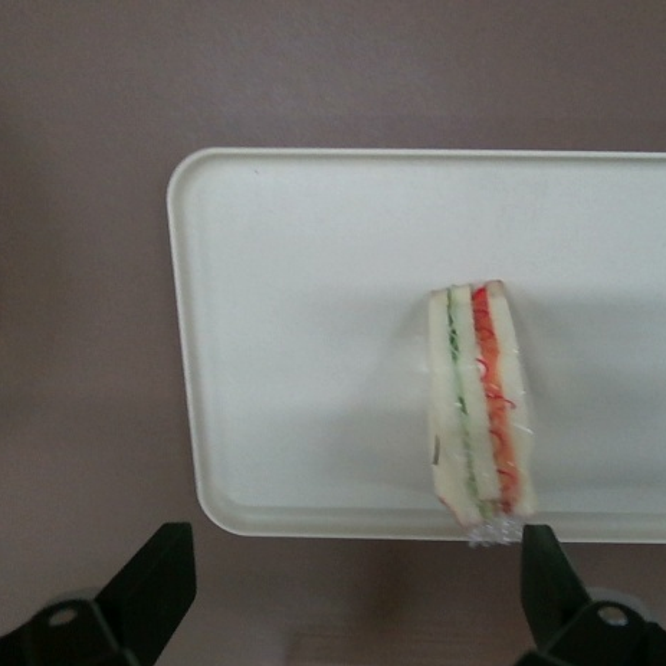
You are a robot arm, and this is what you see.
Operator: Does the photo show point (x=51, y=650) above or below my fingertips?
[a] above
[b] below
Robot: b
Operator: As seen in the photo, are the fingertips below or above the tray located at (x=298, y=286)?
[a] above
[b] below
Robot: b
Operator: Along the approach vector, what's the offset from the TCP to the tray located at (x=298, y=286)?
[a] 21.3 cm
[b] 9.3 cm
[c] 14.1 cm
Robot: a
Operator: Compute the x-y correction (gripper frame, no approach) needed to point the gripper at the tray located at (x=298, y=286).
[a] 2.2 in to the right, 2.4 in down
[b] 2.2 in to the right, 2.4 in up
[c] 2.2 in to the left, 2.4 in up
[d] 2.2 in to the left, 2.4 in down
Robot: c
